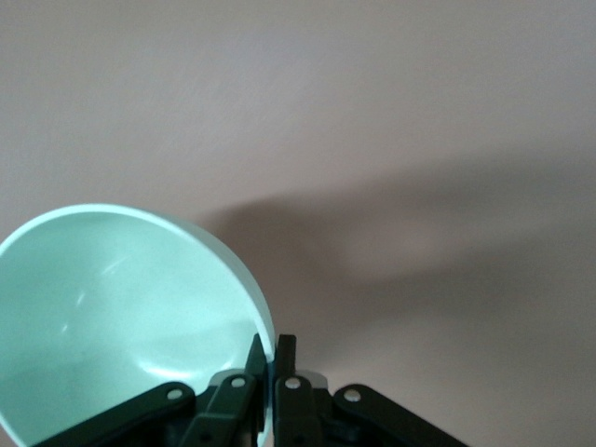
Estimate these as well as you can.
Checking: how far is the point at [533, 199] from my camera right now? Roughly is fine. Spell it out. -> Two hundred twenty-nine millimetres.
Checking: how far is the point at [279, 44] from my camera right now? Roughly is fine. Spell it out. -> Two hundred twenty-five millimetres.
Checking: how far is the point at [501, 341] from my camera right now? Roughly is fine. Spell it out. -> Two hundred fifty-three millimetres.
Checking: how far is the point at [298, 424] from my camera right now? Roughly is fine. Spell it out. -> Ninety-one millimetres.
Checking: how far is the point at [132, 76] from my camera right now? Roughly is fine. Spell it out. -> Two hundred forty millimetres.
